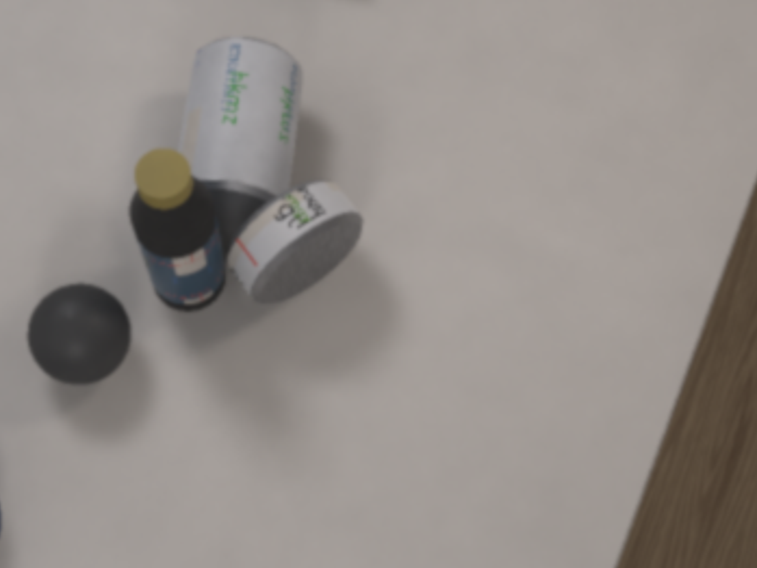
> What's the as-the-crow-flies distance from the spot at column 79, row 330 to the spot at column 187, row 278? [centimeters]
7.1
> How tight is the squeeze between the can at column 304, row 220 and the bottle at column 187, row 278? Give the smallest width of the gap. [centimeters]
0.4
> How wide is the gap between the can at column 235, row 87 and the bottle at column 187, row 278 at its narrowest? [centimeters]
0.8
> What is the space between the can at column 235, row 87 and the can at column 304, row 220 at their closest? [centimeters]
0.5
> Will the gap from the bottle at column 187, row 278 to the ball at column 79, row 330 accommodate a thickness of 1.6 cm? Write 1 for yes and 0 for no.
1
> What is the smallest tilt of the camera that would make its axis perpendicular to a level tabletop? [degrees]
22
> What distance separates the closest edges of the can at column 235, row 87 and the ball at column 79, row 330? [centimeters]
6.9
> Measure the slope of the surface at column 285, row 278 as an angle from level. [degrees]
90
